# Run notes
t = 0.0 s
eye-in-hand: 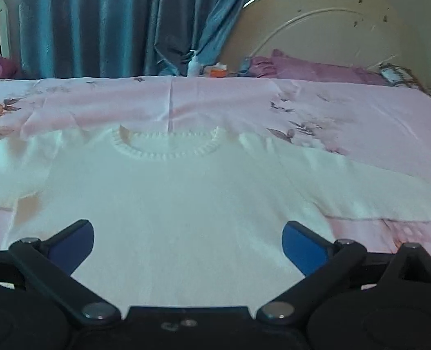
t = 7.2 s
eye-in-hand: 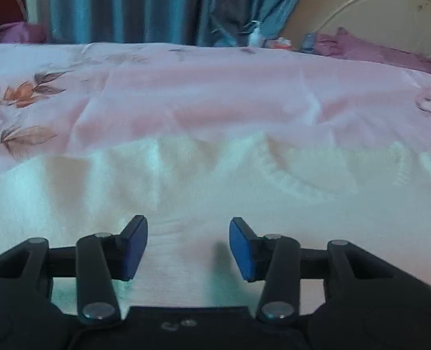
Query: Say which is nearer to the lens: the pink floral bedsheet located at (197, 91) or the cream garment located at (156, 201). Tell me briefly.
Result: The cream garment is closer.
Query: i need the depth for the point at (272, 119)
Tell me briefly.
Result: About 29.5 centimetres from the camera.
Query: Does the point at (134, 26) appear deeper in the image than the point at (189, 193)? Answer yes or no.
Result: Yes
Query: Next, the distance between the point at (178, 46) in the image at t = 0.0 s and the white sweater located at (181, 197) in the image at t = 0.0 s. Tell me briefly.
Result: It's about 144.2 centimetres.
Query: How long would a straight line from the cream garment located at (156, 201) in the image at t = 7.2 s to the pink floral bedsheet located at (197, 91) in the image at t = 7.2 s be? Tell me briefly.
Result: I'd say 15.1 centimetres.
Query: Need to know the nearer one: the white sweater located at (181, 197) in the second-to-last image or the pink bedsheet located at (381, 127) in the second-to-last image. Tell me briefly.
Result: The white sweater is in front.
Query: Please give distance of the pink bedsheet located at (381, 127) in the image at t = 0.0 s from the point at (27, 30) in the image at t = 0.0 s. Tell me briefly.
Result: Looks like 169.2 centimetres.
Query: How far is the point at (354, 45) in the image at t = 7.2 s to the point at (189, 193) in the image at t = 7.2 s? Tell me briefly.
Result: About 156.5 centimetres, straight-line.
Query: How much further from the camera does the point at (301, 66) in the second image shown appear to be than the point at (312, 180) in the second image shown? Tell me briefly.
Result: Close to 15.4 centimetres.
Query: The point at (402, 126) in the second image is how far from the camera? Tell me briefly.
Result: Looks like 33.5 centimetres.
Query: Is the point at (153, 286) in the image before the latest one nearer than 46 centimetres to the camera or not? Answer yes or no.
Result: Yes
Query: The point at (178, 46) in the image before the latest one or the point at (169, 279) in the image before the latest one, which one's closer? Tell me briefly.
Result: The point at (169, 279) in the image before the latest one, I think.
